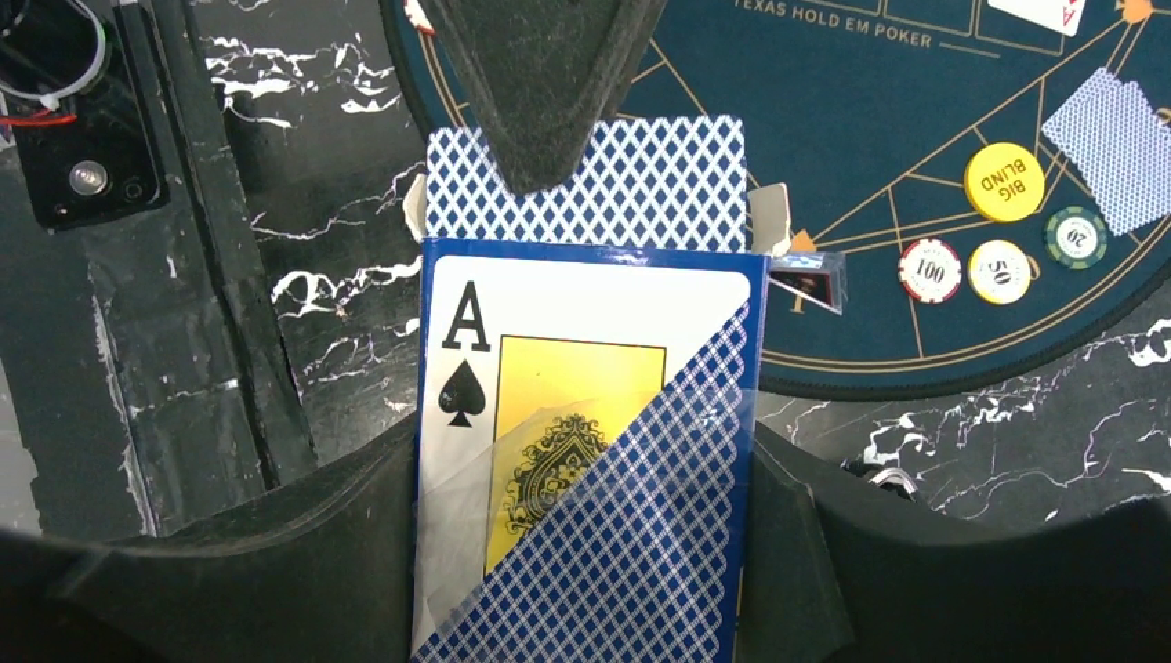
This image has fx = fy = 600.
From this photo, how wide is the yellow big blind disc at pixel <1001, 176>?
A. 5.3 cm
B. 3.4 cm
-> A.
